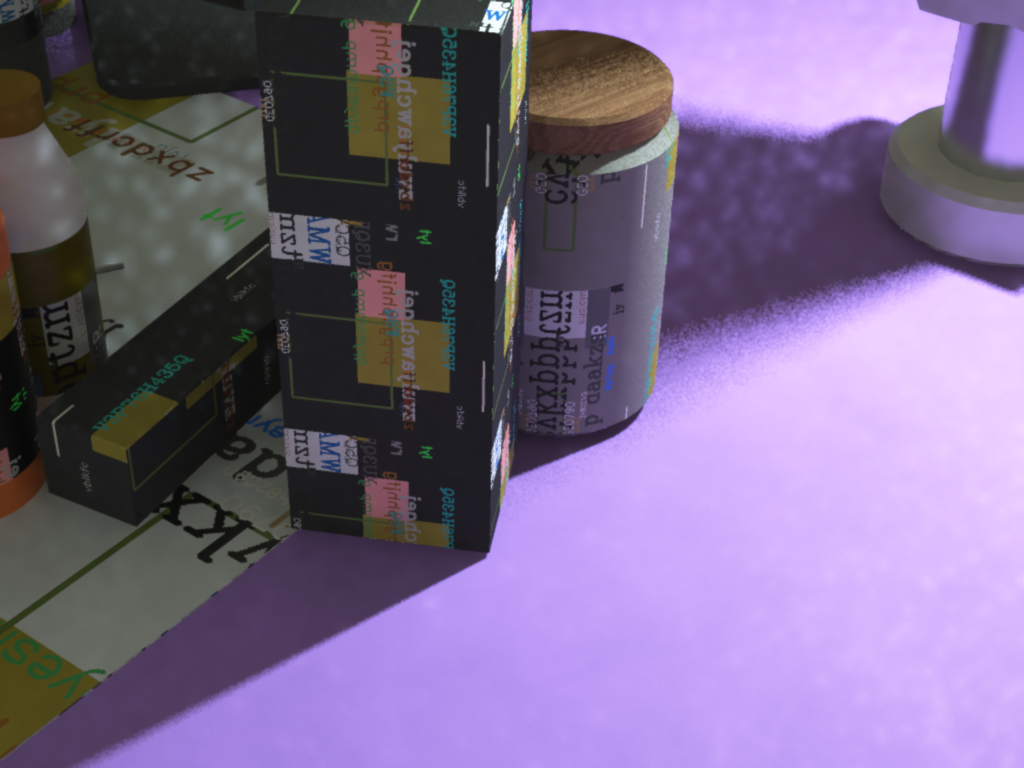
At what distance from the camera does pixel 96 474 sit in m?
0.626

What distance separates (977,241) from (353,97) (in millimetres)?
380

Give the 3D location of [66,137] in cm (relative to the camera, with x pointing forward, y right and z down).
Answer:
(87.5, -23.2, -12.8)

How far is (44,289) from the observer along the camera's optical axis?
25.34 inches

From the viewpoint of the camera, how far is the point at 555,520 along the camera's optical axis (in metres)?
0.643

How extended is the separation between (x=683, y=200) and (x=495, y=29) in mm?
349

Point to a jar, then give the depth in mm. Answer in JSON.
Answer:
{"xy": [594, 230], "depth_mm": 620}

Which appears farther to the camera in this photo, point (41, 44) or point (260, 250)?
point (41, 44)

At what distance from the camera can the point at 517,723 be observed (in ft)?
1.838

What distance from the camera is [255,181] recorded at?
0.843 m

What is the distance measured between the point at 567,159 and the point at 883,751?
232 millimetres

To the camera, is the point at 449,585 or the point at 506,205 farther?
the point at 449,585

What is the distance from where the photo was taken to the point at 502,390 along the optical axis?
0.607m

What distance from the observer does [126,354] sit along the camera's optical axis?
0.656m

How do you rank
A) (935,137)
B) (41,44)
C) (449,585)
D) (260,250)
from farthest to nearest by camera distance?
1. (41,44)
2. (935,137)
3. (260,250)
4. (449,585)

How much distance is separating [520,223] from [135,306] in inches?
8.94

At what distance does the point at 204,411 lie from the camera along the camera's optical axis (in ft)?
2.138

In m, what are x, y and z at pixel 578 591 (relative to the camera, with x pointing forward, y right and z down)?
(0.612, 0.024, 0.076)
